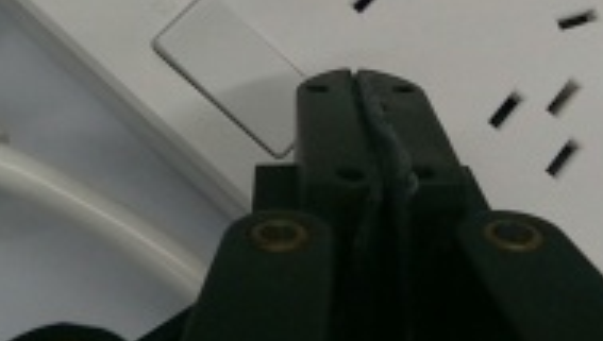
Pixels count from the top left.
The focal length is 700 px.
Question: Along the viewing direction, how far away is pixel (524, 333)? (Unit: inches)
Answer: It's about 2.4 in away.

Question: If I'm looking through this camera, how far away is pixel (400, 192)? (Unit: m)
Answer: Approximately 0.079 m.

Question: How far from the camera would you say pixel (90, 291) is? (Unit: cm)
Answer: That's 13.0 cm.

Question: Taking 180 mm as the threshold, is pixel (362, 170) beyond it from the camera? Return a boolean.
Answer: false

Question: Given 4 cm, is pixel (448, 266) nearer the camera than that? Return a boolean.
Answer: false

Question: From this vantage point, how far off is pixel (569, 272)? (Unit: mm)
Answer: 69 mm or so.

